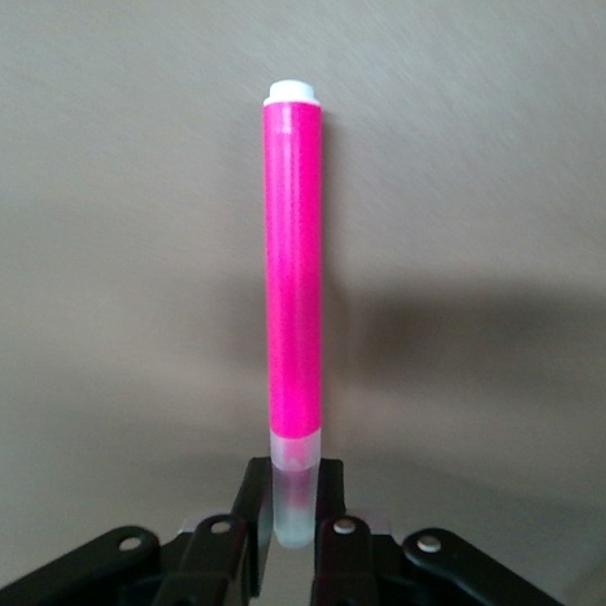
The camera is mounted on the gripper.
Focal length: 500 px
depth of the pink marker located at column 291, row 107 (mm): 122
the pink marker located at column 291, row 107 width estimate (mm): 14
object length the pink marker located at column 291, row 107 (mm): 127
